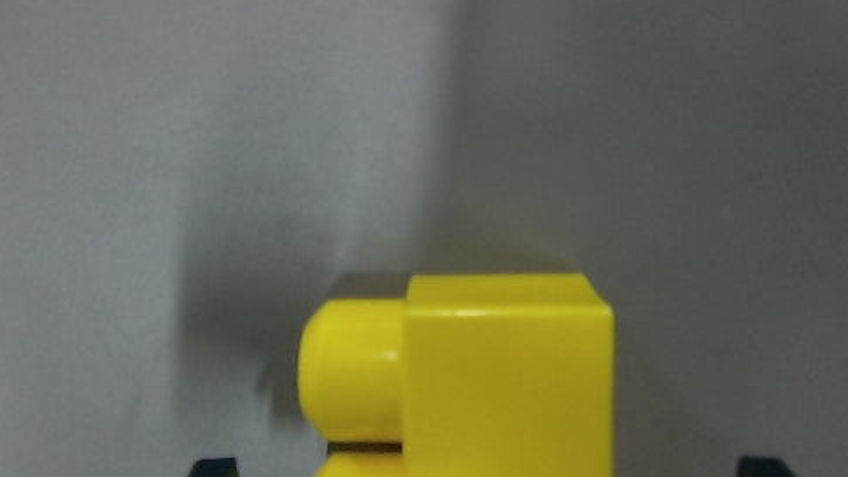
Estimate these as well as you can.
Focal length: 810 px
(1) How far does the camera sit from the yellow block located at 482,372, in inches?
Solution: 5.8 inches.
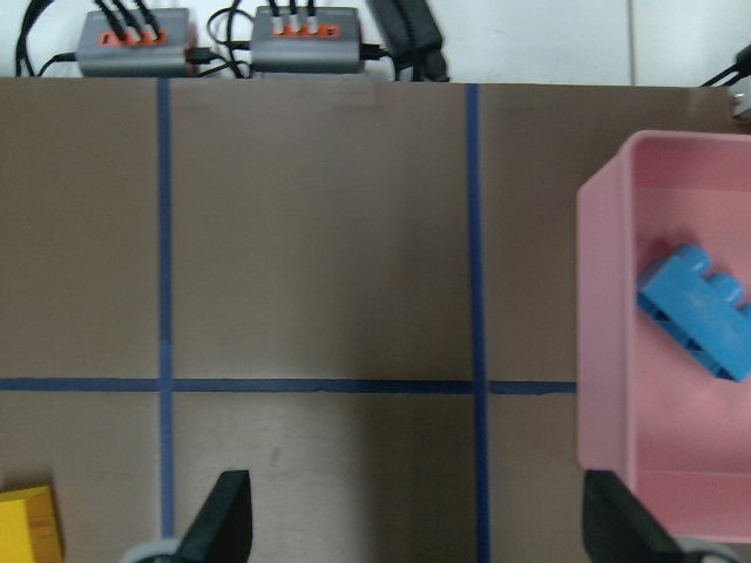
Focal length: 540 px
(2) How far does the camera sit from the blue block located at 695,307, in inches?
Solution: 15.2 inches.
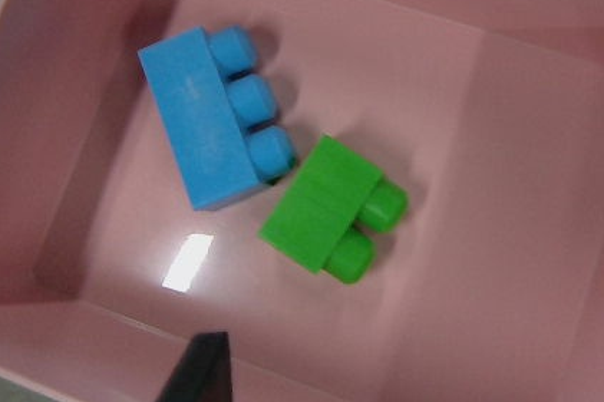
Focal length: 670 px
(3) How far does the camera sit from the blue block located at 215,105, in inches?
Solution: 14.0 inches.
